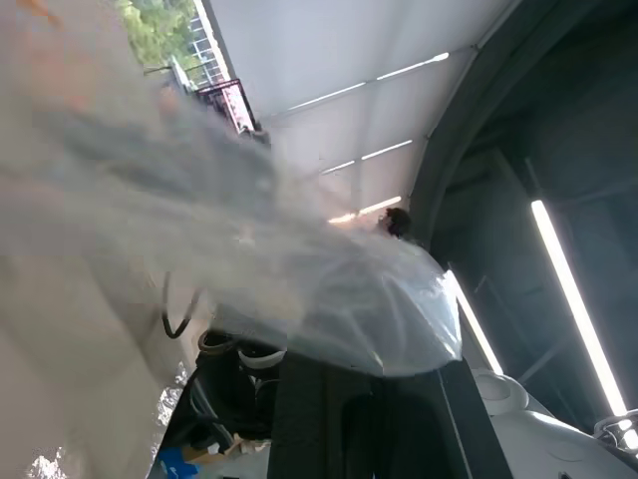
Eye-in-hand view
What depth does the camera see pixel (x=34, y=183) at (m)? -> 0.162m
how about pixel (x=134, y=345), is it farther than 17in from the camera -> No
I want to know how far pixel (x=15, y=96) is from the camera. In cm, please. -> 17.0cm
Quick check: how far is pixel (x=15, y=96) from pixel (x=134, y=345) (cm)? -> 18.7cm
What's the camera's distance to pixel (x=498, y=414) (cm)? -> 28.4cm
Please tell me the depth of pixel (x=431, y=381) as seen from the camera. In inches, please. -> 2.4in
